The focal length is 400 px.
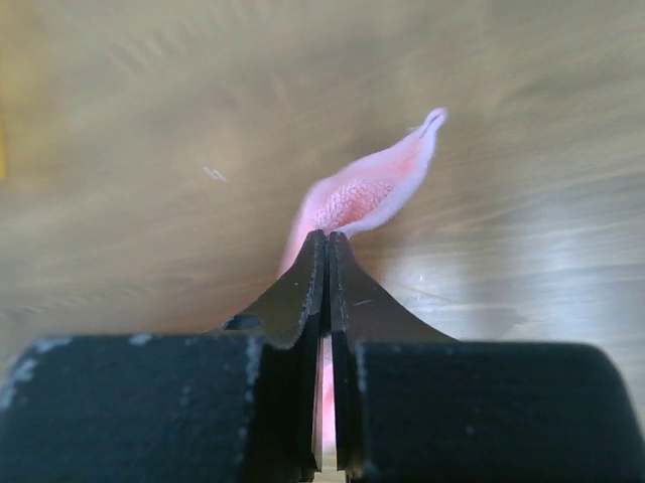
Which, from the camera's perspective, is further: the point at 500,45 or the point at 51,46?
the point at 51,46

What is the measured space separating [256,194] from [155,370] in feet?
1.03

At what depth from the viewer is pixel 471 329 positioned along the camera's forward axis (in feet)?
0.94

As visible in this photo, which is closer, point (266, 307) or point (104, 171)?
point (266, 307)

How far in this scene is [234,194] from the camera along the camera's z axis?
13.87 inches

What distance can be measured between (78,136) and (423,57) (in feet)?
1.16

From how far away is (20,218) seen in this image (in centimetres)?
44.2

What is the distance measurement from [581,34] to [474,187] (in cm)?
11.8

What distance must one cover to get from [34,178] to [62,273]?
0.11m

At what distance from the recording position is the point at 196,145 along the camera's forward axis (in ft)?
1.21

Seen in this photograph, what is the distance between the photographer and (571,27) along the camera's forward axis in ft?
0.89

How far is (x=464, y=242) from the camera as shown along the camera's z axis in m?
0.29

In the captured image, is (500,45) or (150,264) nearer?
(500,45)

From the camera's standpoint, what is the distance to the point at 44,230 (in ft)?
1.41

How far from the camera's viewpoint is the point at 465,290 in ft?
0.94

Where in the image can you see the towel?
(368,196)

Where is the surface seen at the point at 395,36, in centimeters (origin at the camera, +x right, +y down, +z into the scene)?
(5.3, -14.1, 30.9)

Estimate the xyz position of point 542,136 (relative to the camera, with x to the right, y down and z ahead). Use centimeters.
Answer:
(14.8, -5.8, 27.3)
